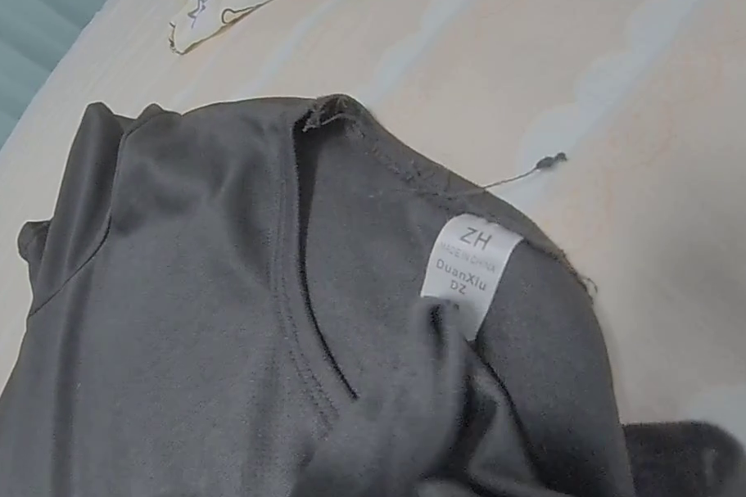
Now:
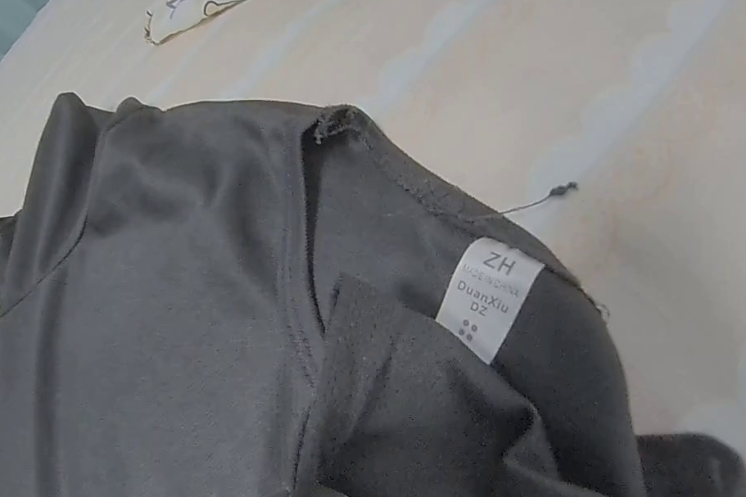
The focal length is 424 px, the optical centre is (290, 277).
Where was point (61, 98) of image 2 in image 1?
[91, 108]
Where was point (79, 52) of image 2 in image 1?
[115, 65]
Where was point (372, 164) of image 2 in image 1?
[365, 151]
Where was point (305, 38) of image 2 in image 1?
[311, 36]
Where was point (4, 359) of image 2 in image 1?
[34, 352]
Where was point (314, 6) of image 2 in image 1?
[321, 5]
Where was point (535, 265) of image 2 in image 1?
[513, 239]
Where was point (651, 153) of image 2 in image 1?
[650, 118]
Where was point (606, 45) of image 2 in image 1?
[602, 13]
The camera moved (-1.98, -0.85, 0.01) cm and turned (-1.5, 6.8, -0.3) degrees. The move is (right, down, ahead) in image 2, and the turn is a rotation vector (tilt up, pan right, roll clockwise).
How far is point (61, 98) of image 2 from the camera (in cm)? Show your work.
Match in image 1: (91, 108)
Lens distortion: too large to triangulate
Estimated depth ≈ 25.8 cm
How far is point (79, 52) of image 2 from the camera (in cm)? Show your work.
Match in image 1: (115, 65)
Lens distortion: too large to triangulate
Estimated depth ≈ 42.1 cm
